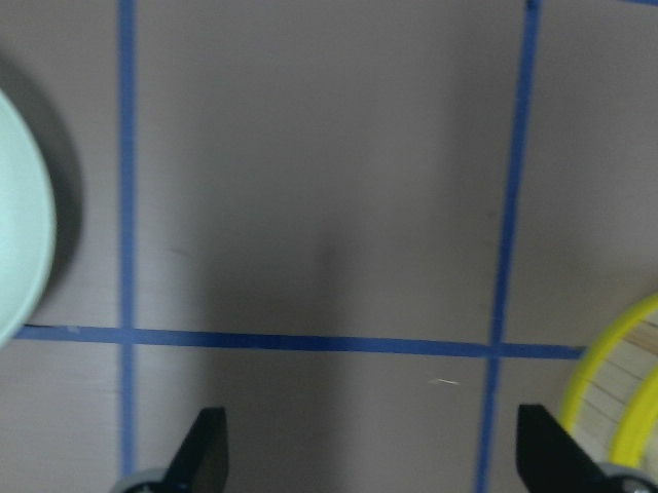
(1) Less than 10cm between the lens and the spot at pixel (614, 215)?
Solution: no
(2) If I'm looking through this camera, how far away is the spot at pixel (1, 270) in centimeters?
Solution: approx. 28.3cm
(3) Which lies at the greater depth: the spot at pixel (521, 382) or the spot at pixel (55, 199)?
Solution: the spot at pixel (521, 382)
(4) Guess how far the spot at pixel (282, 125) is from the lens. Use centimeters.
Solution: approx. 29.4cm
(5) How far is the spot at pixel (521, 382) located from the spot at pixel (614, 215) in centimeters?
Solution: approx. 13.1cm
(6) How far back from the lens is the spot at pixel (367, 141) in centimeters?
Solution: approx. 30.1cm
